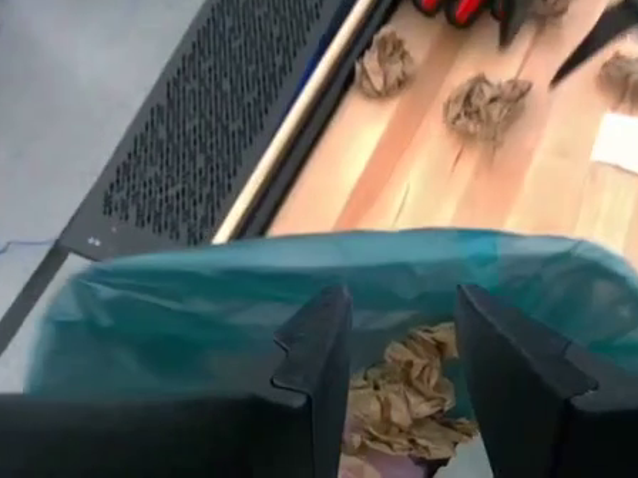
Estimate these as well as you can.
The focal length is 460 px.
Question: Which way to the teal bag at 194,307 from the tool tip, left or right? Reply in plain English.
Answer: Aligning the TCP with the teal bag at 194,307 requires a shift to the left.

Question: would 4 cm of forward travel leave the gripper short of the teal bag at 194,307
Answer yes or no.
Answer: Yes.

